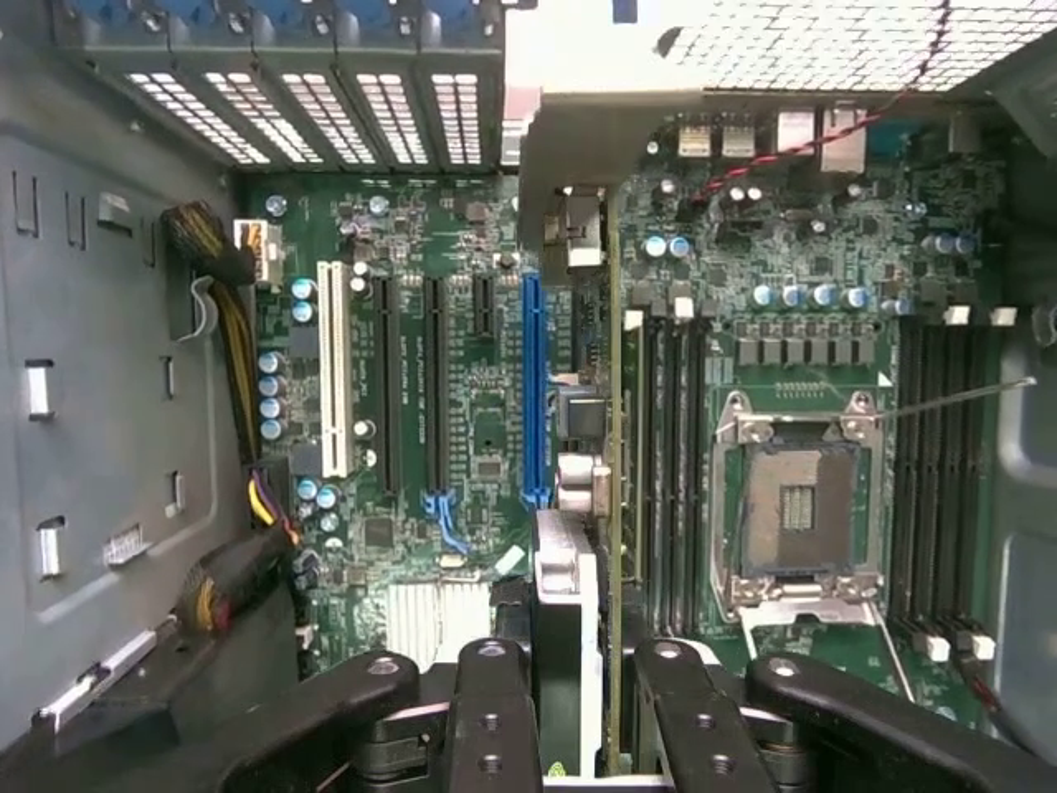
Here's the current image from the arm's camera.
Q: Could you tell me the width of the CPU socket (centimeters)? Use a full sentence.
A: The CPU socket is roughly 7.7 centimetres across.
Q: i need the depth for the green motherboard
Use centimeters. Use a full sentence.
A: The distance between the lens and the green motherboard is 27.6 centimetres.
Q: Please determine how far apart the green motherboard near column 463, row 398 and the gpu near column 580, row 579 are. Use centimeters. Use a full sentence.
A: The Euclidean distance from the green motherboard to the gpu measures 16.3 centimetres.
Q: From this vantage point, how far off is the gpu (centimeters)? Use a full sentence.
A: The camera sees the gpu at a depth of 12.2 centimetres.
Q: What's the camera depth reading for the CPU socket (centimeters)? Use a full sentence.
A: The camera depth at the CPU socket is 28.6 centimetres.
